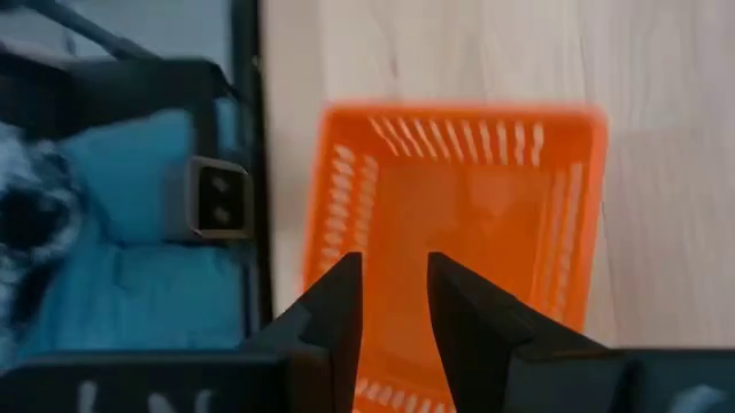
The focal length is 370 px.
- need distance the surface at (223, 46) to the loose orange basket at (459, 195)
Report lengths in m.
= 0.208
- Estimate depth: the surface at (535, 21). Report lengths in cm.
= 18.8
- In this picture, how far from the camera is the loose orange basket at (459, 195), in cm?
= 19.8
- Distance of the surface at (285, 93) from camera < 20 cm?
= No
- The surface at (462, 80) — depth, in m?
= 0.203
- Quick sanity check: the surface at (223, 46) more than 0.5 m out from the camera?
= No
